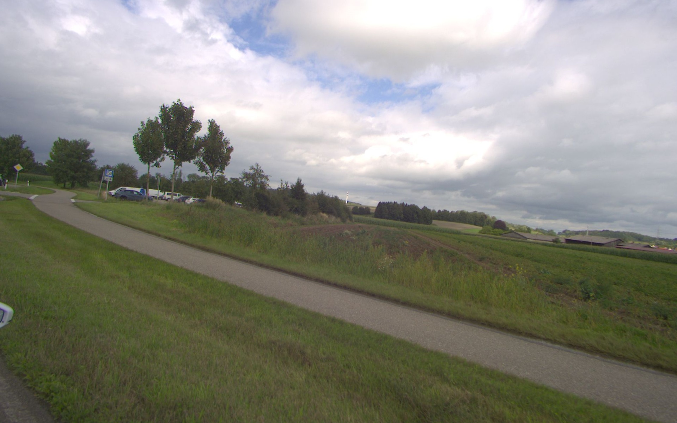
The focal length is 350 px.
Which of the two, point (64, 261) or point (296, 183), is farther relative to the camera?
point (296, 183)

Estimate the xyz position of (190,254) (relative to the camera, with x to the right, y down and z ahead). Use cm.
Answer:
(-449, 98, 1046)

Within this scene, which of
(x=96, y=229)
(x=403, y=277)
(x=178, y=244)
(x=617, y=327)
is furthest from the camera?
(x=96, y=229)

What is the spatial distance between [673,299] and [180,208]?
26796 millimetres

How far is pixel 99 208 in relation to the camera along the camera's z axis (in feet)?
77.1

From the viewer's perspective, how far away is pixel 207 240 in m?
13.5

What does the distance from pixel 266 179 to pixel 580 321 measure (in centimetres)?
3557

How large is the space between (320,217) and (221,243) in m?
53.8

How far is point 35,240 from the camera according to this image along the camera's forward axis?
361 inches

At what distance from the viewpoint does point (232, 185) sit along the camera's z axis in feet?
178

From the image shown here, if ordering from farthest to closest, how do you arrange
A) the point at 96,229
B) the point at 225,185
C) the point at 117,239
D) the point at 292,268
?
the point at 225,185 > the point at 96,229 > the point at 117,239 > the point at 292,268

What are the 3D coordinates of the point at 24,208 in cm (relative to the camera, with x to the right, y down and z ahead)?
(-1639, -62, 1806)

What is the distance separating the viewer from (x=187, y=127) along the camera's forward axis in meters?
23.1

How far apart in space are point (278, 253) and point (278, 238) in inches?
47.8

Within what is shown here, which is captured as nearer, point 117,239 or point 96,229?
point 117,239

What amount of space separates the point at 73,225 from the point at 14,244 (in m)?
6.08

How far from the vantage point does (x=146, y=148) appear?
28.1 m

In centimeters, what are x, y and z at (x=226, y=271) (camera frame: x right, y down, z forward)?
(-280, 120, 859)

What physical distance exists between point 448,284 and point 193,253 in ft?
24.7

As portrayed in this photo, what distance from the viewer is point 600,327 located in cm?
698

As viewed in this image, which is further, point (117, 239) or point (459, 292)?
point (117, 239)

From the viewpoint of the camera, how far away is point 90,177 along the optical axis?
78272mm

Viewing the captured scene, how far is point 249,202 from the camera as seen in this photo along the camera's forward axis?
36.6 m
